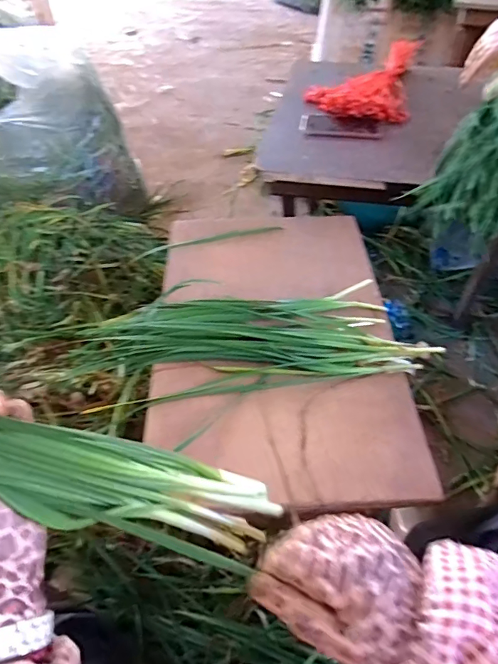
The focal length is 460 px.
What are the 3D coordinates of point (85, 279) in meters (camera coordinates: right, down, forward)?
(-0.370, -0.119, 1.033)

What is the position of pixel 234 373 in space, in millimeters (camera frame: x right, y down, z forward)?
(-20, 56, 616)

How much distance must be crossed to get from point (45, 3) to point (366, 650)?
2926 mm

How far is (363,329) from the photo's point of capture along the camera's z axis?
2.181 feet

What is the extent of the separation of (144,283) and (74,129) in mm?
467

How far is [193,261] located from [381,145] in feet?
1.51

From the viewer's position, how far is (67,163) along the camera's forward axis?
1191mm

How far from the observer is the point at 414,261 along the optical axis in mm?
1248

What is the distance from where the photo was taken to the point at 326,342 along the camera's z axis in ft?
2.09

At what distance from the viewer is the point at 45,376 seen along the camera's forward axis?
2.649 ft

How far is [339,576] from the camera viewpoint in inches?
10.15

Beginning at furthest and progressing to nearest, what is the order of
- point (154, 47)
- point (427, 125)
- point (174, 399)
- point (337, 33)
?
point (154, 47)
point (337, 33)
point (427, 125)
point (174, 399)

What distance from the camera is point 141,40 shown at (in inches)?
94.90

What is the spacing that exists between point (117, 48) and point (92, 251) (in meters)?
1.82

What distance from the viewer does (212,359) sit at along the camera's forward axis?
62.4 cm

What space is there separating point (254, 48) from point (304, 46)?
253 mm

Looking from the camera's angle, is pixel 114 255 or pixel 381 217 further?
pixel 381 217

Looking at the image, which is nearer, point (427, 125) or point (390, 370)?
point (390, 370)

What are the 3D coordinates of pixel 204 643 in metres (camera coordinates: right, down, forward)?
(-0.064, 0.451, 0.660)

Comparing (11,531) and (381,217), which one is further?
(381,217)

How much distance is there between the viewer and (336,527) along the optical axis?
0.29m

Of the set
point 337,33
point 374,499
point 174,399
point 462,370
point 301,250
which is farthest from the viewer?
point 337,33
